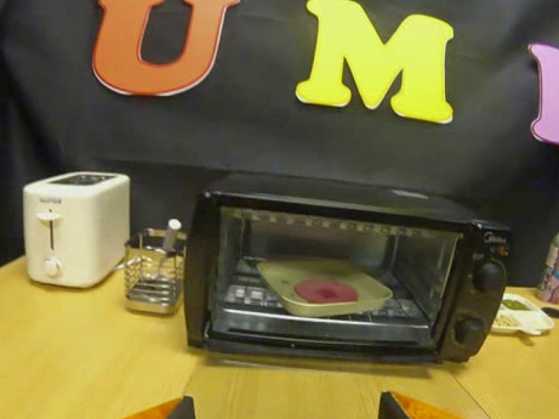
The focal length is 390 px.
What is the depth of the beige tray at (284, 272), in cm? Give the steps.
Real size: about 14.8 cm
Opposite edges: (271, 287), (387, 287)
Size in pixels = 387 - 271 = 116 px
Distance from the camera = focal length * real size / size in pixels = 390 * 14.8 / 116 = 49.8 cm
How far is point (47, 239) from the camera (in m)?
0.465
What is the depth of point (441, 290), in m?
0.390
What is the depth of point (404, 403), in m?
0.128
